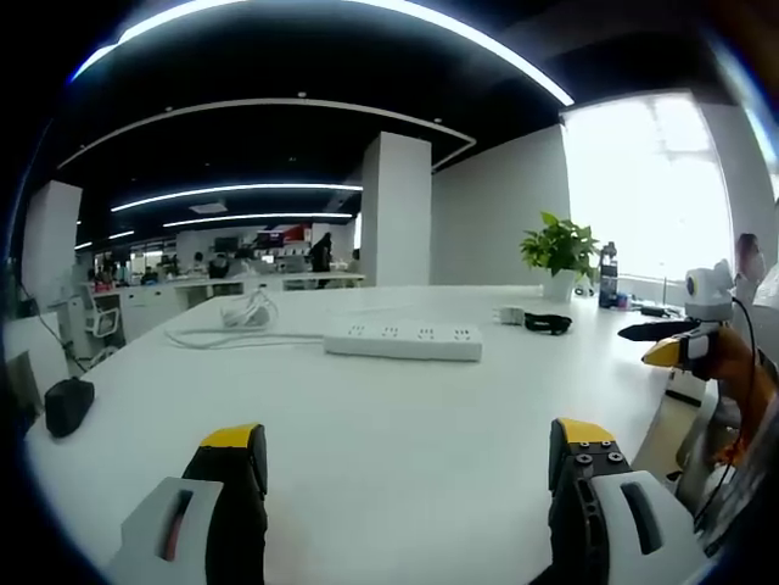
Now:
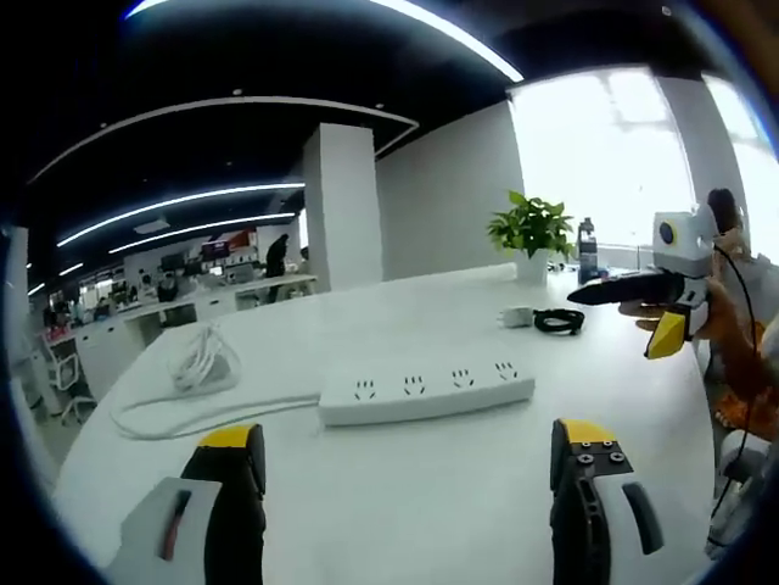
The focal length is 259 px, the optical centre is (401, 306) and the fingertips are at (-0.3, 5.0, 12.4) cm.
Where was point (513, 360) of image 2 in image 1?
[472, 330]
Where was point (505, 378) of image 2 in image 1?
[458, 339]
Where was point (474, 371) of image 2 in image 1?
[436, 332]
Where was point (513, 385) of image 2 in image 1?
[462, 344]
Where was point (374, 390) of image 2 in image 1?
[362, 332]
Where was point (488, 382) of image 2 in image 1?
[444, 339]
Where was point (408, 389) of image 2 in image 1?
[385, 333]
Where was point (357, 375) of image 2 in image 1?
[354, 322]
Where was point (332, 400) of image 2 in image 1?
[333, 333]
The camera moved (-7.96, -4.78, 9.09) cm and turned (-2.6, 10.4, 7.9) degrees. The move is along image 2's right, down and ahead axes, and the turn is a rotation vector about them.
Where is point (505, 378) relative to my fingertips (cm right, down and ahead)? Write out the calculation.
Same point in image 1: (458, 339)
Lens distortion: too large to triangulate
Depth by eye ≈ 21.9 cm
Right of the camera ≈ 9.6 cm
Down from the camera ≈ 6.6 cm
Offset = (right, down, depth) − fingertips = (9.6, 6.6, 21.9) − (-0.3, 5.0, 12.4) = (9.9, 1.6, 9.5) cm
Between the fingers? no
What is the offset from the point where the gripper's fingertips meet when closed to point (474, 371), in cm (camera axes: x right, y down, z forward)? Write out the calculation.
Same point in image 1: (436, 332)
Lens distortion: small
Corrected for the turn = (436, 332) rotated by (2.6, -10.4, -7.9) degrees = (391, 318)
Parallax in x = 391 − 474 = -83 px
Pixels from centre = 391 − 401 = -10 px
Depth = (focal length × move right − pixels from centre × move ahead) ÷ parallax = (259 × (-7.96) − (-10) × 9.09) ÷ (-83) = (-2061.64 − (-90.9)) ÷ (-83) = -1970.74 ÷ (-83) = 23.7 cm
Right of the camera ≈ 6.9 cm
Down from the camera ≈ 6.2 cm
Offset = (right, down, depth) − fingertips = (6.9, 6.2, 23.7) − (-0.3, 5.0, 12.4) = (7.2, 1.2, 11.3) cm
Between the fingers? no
